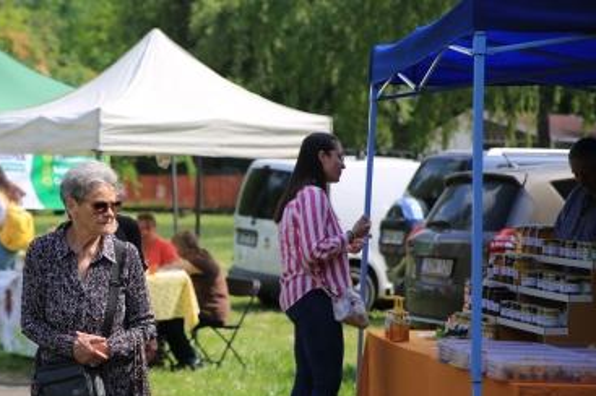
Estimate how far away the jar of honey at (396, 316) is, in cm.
838.3
